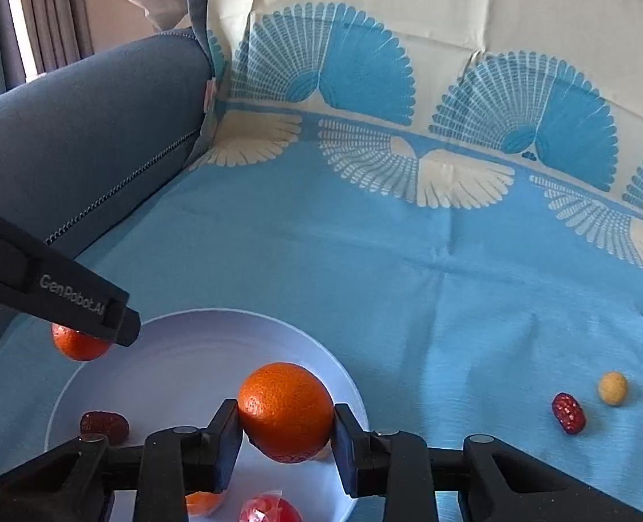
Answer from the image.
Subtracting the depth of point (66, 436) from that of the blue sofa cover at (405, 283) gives 15.4 centimetres.
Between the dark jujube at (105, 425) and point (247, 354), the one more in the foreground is the dark jujube at (105, 425).
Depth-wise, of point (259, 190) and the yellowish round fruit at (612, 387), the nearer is the yellowish round fruit at (612, 387).
